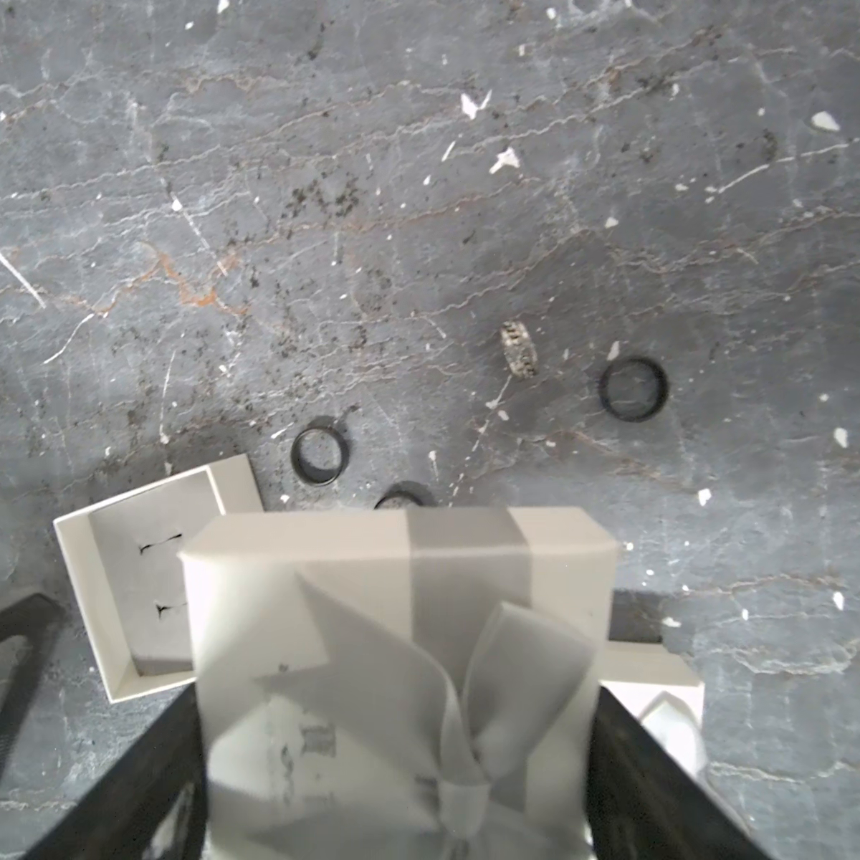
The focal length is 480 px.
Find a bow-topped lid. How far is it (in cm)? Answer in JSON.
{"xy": [399, 633], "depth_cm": 7.6}
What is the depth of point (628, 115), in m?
0.180
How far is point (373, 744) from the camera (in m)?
0.078
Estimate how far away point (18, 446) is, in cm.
22.3
